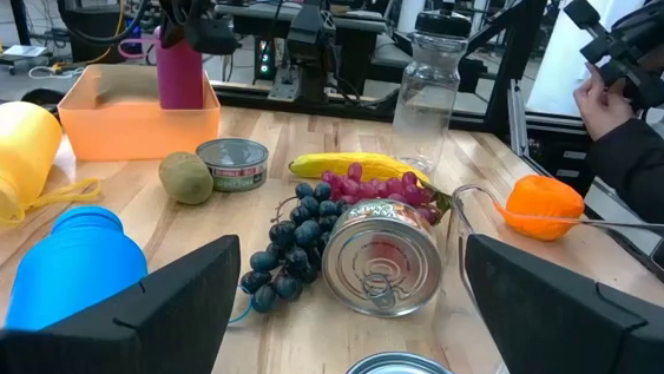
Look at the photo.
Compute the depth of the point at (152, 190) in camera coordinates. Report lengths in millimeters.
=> ~415 millimeters.
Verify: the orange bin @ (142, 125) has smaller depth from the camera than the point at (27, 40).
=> Yes.
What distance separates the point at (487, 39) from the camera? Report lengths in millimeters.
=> ~747 millimeters.
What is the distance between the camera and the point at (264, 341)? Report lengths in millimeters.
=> ~259 millimeters.
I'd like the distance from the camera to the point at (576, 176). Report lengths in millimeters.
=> ~817 millimeters.
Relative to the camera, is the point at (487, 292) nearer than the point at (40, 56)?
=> Yes.
